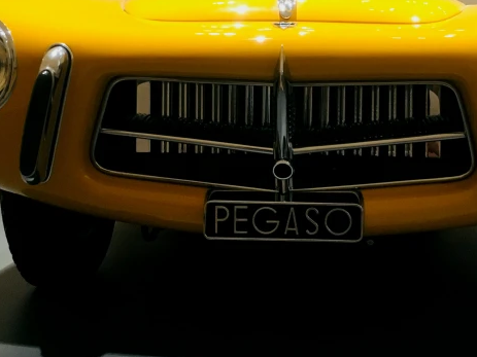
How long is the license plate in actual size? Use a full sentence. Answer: The length of the license plate is about 31 centimeters.
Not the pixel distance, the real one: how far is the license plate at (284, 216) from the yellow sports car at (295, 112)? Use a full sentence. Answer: The license plate at (284, 216) and the yellow sports car at (295, 112) sit about 26 centimeters from each other.
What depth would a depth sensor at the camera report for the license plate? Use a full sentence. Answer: The estimated depth of the license plate from the camera is 150 centimeters.
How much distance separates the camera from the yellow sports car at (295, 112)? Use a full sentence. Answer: Looking through the camera, the yellow sports car at (295, 112) is about 165 centimeters away.
